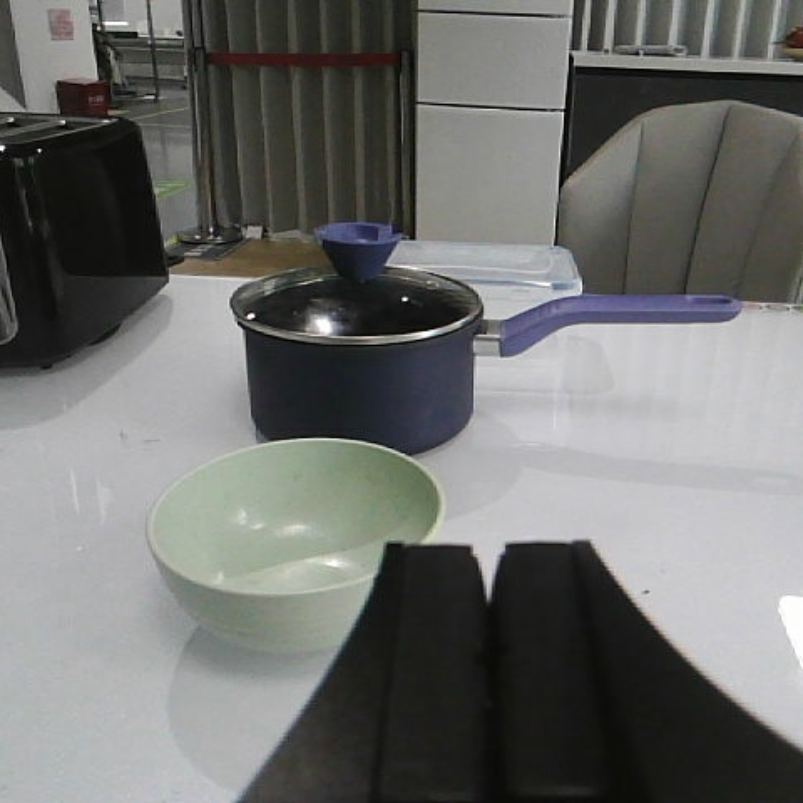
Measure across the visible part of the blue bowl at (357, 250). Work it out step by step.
Real span ~ 4.2 cm
Edge pixels: (358, 223), (358, 280)
Apparent span = 280 - 223 = 57 px
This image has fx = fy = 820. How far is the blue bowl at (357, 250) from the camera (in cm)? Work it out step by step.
Depth = focal length * real span / apparent span = 820 * 4.2 / 57 = 60.4 cm
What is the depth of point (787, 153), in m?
1.500
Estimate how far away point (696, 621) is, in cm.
41.9
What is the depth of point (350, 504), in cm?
46.6
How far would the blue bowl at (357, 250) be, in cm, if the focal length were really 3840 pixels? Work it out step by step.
Depth = focal length * real span / apparent span = 3840 * 4.2 / 57 = 282.9 cm
